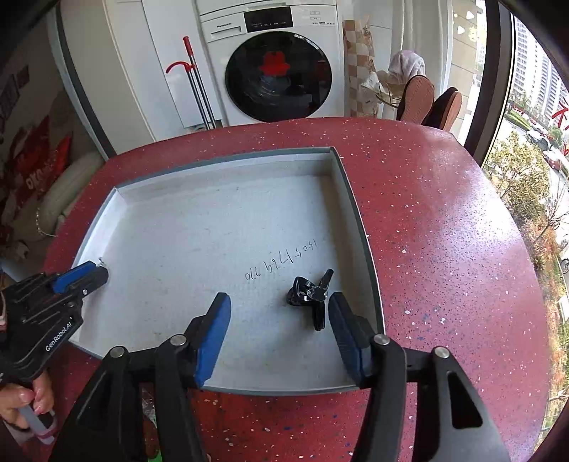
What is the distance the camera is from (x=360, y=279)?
0.484 ft

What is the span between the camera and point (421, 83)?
0.407m

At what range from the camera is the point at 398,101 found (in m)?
0.578

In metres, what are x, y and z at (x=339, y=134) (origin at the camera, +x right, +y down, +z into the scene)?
(0.087, -0.156, 0.280)

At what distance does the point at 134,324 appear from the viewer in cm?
15.2

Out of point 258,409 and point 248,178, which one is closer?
point 258,409

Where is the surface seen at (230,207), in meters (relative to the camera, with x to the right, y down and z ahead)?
(-0.048, -0.035, 0.213)

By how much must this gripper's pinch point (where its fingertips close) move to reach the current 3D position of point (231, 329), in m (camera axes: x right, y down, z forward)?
(-0.035, 0.025, 0.015)

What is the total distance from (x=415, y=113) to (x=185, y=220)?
27.85 inches

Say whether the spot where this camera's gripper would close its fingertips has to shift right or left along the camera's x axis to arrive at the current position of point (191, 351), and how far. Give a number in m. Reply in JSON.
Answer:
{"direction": "left", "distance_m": 0.034}

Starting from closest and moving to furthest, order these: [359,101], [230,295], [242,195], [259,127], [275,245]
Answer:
1. [230,295]
2. [275,245]
3. [242,195]
4. [259,127]
5. [359,101]

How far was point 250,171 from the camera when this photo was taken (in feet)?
0.725

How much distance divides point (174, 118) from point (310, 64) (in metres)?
0.736

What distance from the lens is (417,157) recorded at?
0.237m

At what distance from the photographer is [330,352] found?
5.05 inches

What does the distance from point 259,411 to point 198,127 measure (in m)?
1.281

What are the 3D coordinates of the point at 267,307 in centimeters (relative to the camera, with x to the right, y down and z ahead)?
(-0.8, 4.6, 15.2)

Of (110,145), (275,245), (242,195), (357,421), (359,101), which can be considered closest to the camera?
(357,421)

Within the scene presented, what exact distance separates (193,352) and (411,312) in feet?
0.484

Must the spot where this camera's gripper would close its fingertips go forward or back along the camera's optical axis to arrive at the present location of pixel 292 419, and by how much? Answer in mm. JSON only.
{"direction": "back", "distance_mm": 22}

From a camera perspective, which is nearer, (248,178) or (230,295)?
(230,295)

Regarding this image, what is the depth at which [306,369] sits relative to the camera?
12.4 centimetres

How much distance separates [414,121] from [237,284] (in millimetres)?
718

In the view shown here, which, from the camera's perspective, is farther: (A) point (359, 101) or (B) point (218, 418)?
(A) point (359, 101)

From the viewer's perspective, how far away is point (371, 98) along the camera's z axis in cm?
65.6

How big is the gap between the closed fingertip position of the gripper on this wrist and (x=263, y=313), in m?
0.027

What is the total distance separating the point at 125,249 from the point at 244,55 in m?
0.970
